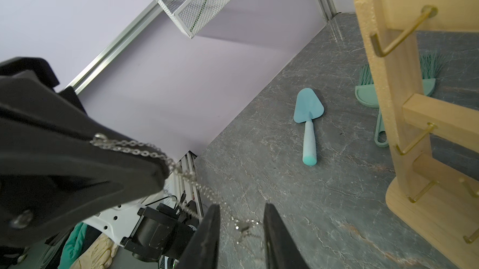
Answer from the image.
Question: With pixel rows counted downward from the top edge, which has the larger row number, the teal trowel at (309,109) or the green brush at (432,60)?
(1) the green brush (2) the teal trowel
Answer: (2) the teal trowel

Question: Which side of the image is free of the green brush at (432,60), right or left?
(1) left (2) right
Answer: (1) left

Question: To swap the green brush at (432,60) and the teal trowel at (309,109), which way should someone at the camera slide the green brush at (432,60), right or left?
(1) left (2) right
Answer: (1) left

